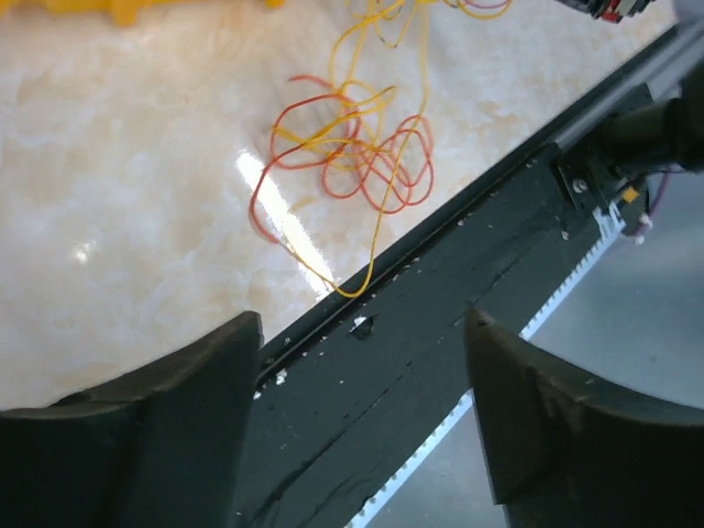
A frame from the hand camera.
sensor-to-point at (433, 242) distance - 336 mm.
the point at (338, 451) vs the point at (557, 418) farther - The point at (338, 451).
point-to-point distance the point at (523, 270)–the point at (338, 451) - 220 mm.
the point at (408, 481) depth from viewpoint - 314 mm.
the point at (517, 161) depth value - 389 mm.
